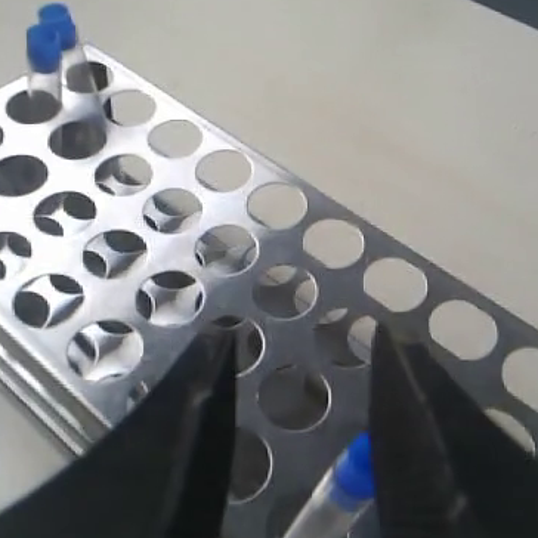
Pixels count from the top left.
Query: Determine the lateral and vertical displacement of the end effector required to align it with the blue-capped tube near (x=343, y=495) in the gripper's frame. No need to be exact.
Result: 1cm to the right, then 5cm down
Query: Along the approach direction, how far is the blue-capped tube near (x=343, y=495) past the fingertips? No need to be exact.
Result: around 3cm
